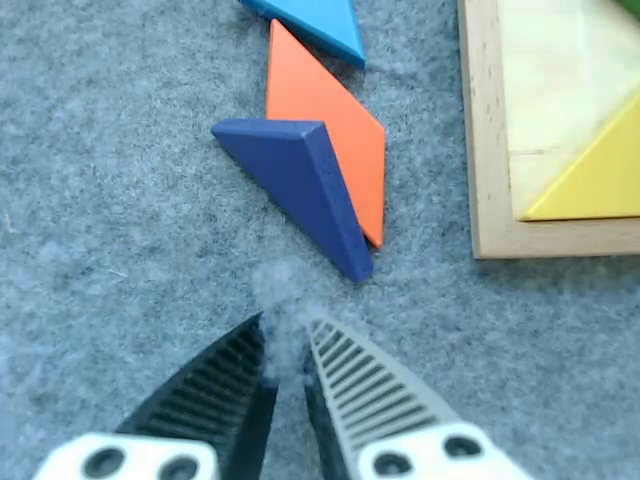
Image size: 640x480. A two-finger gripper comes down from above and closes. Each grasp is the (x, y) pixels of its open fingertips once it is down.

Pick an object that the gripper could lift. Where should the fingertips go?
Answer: [[254, 214], [359, 116]]

